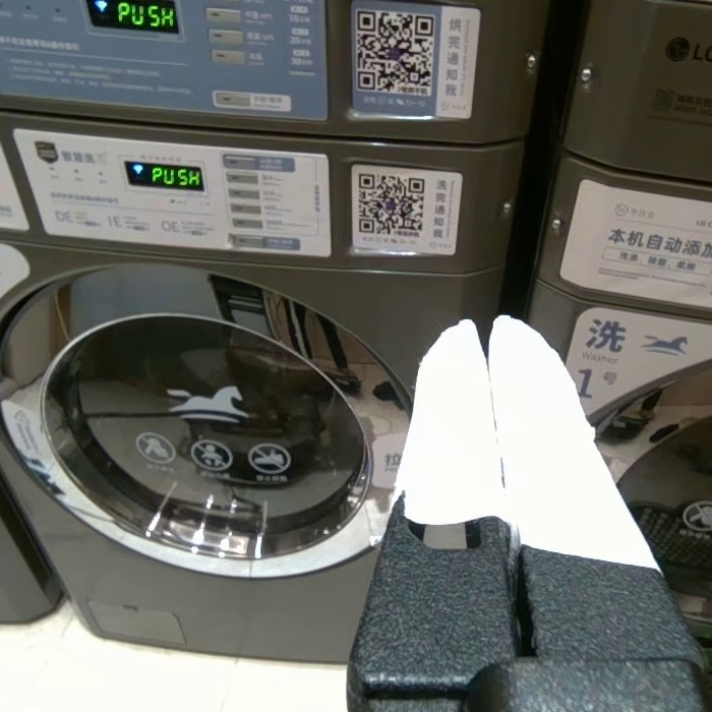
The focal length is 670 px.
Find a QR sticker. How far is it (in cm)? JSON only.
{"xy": [394, 34], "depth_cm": 52.1}
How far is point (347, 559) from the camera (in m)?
0.991
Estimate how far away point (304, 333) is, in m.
0.731
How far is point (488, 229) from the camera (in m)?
0.645
